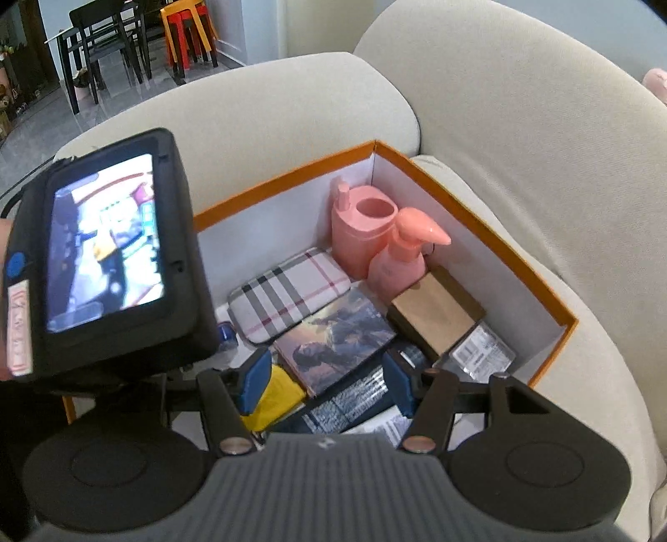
1. How much more remote from the camera is the cream sofa at <521, 138> than the brown box at <434, 313>? (in cm) No need to be exact.
11 cm
2. How much more remote from the camera is point <405, 146> than point <432, 233>? (in cm) No need to be exact.
27 cm
3. How much more remote from the camera is point <489, 94> than point <280, 289>? (in cm) No need to be exact.
6 cm
4. How far does the camera sit from point <349, 165>? (in cm) No need to be exact.
28 cm
